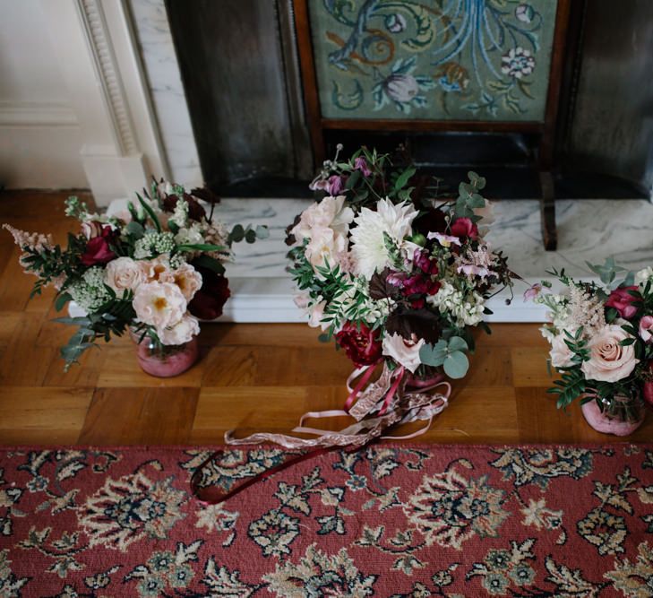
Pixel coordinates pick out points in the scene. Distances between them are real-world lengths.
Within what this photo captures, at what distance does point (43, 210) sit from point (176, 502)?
112 cm

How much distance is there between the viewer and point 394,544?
142 cm

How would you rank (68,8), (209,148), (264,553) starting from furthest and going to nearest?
1. (209,148)
2. (68,8)
3. (264,553)

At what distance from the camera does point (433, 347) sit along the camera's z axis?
4.72 ft

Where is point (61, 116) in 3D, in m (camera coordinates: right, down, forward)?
(-0.75, -0.52, 2.11)

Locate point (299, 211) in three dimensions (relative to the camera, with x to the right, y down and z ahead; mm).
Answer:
(-76, -248, 2104)

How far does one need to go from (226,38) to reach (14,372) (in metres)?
0.98

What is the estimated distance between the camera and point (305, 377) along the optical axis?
173 centimetres

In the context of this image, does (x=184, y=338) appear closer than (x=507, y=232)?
Yes

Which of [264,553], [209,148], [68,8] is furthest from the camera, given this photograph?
[209,148]

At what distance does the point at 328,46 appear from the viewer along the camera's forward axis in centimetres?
177

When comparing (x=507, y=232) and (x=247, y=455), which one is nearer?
(x=247, y=455)

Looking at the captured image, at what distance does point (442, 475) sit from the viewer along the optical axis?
1517 mm

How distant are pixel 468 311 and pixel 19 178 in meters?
1.57

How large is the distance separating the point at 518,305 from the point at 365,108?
620 millimetres

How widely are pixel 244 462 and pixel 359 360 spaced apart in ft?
1.09

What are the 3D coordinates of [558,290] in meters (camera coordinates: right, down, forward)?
(0.56, -0.02, 1.80)

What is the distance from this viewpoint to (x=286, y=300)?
1.83 m

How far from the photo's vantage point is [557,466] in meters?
1.51

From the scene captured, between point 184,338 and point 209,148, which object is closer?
point 184,338

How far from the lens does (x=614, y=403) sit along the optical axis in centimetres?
150

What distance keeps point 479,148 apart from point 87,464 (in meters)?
1.33

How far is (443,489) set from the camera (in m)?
1.50
